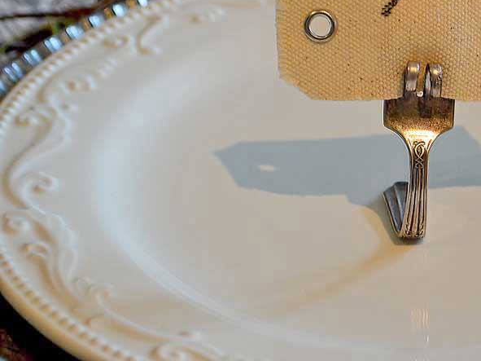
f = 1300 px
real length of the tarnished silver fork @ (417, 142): 6.0 cm.
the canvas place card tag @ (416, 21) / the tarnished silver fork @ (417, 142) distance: 4.5 cm.
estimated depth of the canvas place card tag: 43.2 cm.
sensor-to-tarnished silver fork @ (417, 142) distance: 45.2 cm.
